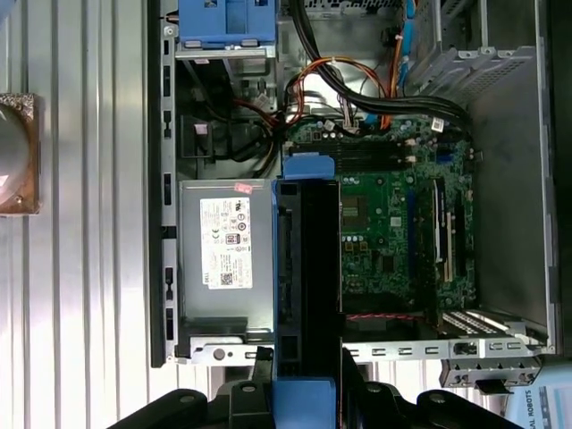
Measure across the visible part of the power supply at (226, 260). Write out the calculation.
Real size ≈ 11.6 cm
Edge pixels: (225, 180), (227, 316)
Size in the image = √((227 - 225)² + (316 - 180)²) = 136 px
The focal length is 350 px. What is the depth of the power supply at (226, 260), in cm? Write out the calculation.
Depth = focal length × real size / size in the image = 350 × 11.6 / 136 = 29.9 cm
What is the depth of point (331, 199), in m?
0.130
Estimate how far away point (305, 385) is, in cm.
12.2
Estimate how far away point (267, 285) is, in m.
0.303
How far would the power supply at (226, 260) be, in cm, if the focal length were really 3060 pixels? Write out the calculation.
Depth = focal length × real size / size in the image = 3060 × 11.6 / 136 = 261.0 cm
